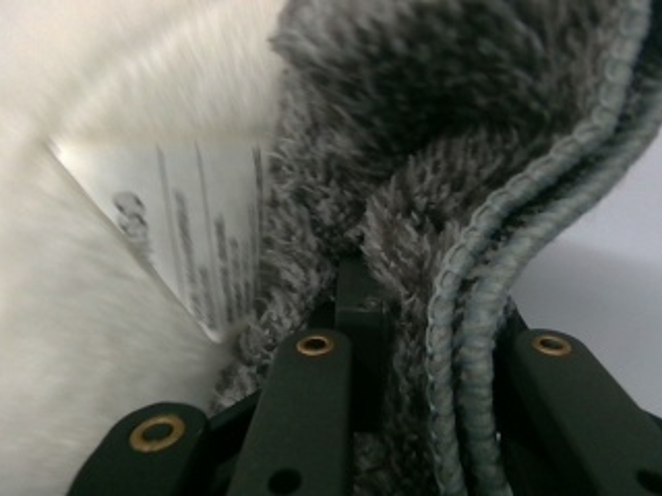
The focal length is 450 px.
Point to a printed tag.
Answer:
[189,226]

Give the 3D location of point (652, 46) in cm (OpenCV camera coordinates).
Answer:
(4.8, -3.0, 6.3)

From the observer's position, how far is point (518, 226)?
7.0 cm

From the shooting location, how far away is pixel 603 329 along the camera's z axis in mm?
135

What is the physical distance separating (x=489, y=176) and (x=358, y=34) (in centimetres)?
3.4

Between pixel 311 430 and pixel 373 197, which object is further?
pixel 373 197

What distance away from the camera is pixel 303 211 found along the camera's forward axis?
10.1 centimetres

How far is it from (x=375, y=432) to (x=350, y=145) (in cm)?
5.5

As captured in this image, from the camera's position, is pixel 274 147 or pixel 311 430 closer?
pixel 311 430

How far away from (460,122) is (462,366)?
4.4 cm

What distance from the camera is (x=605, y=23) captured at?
0.204 feet

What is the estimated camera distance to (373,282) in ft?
0.28

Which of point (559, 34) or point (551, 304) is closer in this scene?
point (559, 34)

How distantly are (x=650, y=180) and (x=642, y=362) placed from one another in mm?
64

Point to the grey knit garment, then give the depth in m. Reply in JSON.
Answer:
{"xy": [470, 156], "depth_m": 0.078}

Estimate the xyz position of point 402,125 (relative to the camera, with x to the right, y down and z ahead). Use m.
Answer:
(0.014, -0.024, 0.086)

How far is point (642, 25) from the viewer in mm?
60

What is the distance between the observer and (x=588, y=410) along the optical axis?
0.05 metres

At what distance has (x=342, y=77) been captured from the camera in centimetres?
8.4
